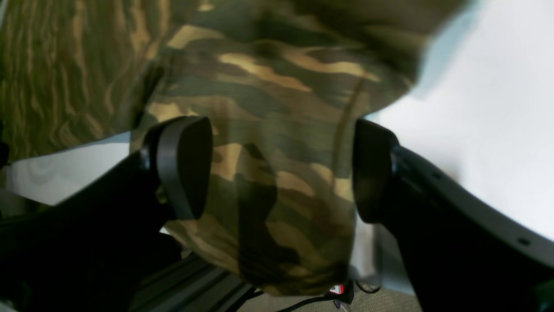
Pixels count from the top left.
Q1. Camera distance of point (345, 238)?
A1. roughly 11.8cm

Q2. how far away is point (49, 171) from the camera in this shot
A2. roughly 26.2cm

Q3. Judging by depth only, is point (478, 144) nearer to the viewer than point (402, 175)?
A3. no

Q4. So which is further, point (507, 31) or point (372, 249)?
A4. point (372, 249)

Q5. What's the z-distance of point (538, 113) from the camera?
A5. roughly 8.4cm

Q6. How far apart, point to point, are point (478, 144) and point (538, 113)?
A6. roughly 2.0cm

